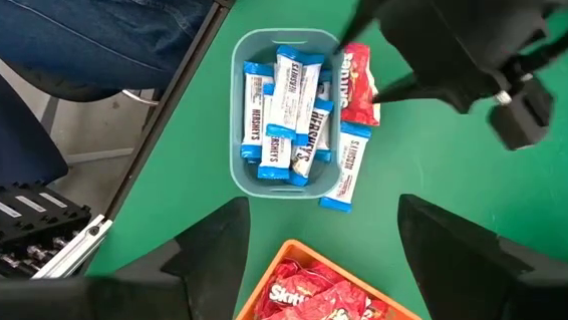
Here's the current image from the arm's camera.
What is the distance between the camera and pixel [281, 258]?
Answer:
12.5 inches, roughly.
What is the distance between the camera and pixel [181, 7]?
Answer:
14.7 inches, roughly.
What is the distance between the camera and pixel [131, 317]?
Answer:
1.7 inches, roughly.
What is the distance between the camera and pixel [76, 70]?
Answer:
20.2 inches, roughly.
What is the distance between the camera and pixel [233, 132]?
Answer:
12.1 inches, roughly.
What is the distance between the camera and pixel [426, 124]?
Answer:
13.8 inches, roughly.
